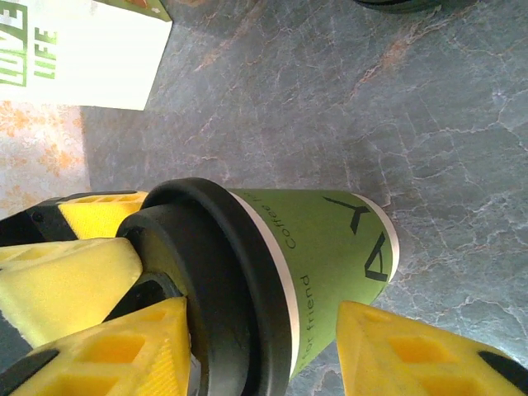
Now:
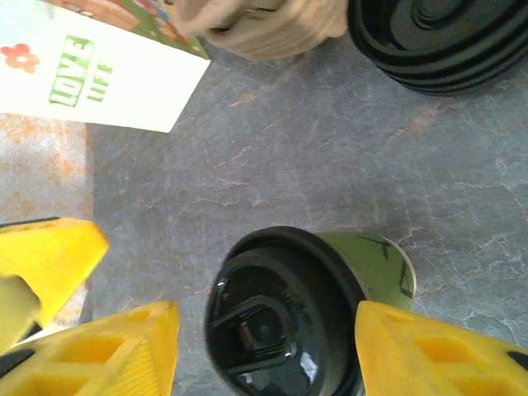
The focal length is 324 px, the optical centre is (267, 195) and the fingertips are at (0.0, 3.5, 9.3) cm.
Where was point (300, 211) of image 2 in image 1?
[269, 183]
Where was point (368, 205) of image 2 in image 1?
[339, 170]
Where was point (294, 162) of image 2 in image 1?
[258, 126]
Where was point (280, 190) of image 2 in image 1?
[247, 162]
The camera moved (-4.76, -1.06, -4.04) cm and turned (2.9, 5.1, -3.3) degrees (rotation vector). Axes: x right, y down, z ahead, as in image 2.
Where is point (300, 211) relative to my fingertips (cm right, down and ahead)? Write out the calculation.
In image 1: (269, 183)
Lens distortion: small
Corrected for the turn = (269, 183) rotated by (-2.9, -5.1, 3.3) degrees = (240, 199)
Disparity in x = 240 - 300 = -60 px
Pixels from centre = 240 - 267 = -27 px
Depth = (focal length · move right - pixels from centre · move ahead) / disparity = (324 · (-4.76) - (-27) · (-4.04)) / (-60) = (-1542.24 - 109.08) / (-60) = -1651.32 / (-60) = 27.5 cm
Right of the camera = (x - centre x) · depth / focal length = (300 - 267) · 27.5 / 324 = 2.8 cm
Down from the camera = (y - centre y) · depth / focal length = (211 - 195) · 27.5 / 324 = 1.4 cm
Offset = (right, down, depth) - fingertips = (2.8, 1.4, 27.5) - (0.0, 3.5, 9.3) = (2.8, -2.1, 18.2) cm
If I closed now, would that point be between the fingertips? no
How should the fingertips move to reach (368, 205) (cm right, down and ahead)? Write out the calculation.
In image 1: (339, 170)
Lens distortion: small
Corrected for the turn = (339, 170) rotated by (-2.9, -5.1, 3.3) degrees = (310, 190)
Disparity in x = 310 - 368 = -58 px
Pixels from centre = 310 - 267 = 43 px
Depth = (focal length · move right - pixels from centre · move ahead) / disparity = (324 · (-4.76) - 43 · (-4.04)) / (-58) = (-1542.24 - (-173.72)) / (-58) = -1368.52 / (-58) = 23.6 cm
Right of the camera = (x - centre x) · depth / focal length = (368 - 267) · 23.6 / 324 = 7.4 cm
Down from the camera = (y - centre y) · depth / focal length = (205 - 195) · 23.6 / 324 = 0.7 cm
Offset = (right, down, depth) - fingertips = (7.4, 0.7, 23.6) - (0.0, 3.5, 9.3) = (7.4, -2.8, 14.3) cm
If I closed now, would that point be between the fingertips? no
